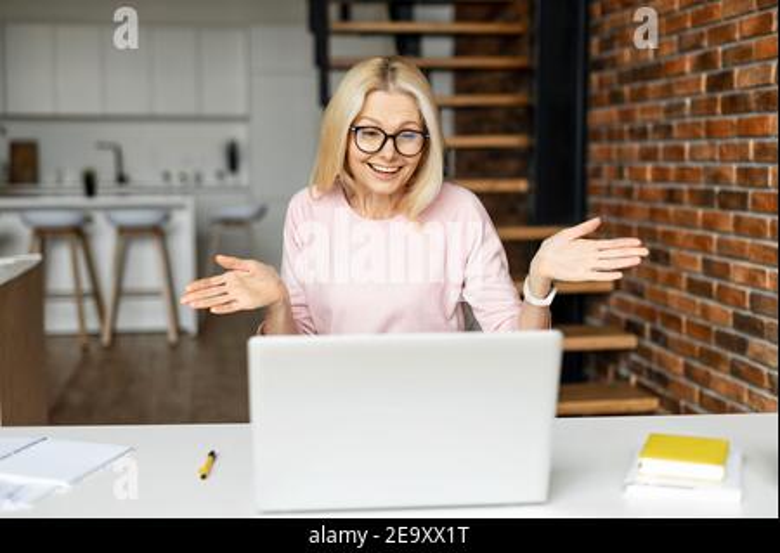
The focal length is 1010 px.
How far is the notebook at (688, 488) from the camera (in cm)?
131.9
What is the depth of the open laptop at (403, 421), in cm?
120.3
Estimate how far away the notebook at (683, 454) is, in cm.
134.7
